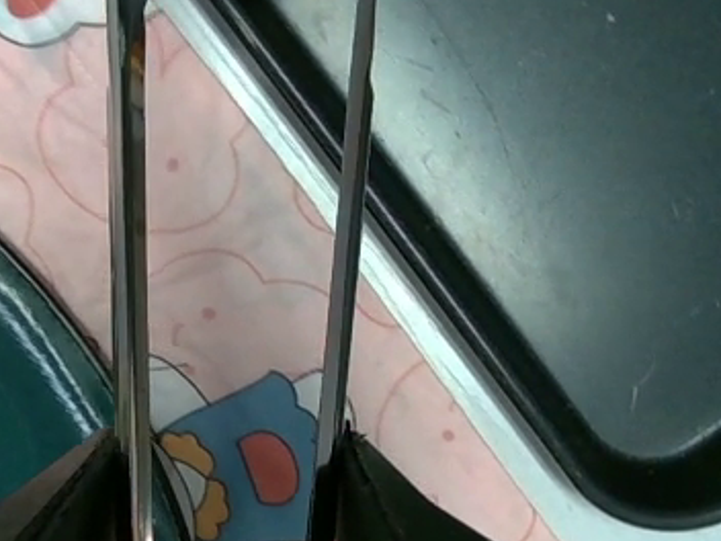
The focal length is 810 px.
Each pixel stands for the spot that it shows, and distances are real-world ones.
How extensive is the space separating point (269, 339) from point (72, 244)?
0.236 feet

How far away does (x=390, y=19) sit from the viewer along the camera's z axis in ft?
0.854

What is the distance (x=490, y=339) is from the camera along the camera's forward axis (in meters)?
0.252

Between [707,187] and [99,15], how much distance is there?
0.652 ft

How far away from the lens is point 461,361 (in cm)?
26.7

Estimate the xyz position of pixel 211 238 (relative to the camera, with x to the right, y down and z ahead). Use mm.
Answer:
(-49, -10, 261)

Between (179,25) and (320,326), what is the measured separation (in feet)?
0.346

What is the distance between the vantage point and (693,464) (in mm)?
267

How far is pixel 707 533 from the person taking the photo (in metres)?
0.275

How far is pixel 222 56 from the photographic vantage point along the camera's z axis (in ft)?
0.846

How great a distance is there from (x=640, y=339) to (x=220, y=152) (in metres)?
0.148

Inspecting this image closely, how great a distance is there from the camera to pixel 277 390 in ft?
0.868

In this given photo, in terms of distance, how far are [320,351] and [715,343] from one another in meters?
0.127

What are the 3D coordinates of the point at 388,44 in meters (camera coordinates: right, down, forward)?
(0.008, -0.070, 0.260)

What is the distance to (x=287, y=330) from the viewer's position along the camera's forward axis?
264 mm

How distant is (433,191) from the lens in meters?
0.263

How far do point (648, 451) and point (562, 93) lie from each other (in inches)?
4.67

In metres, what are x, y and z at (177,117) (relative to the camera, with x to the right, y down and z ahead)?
(-0.059, -0.049, 0.258)
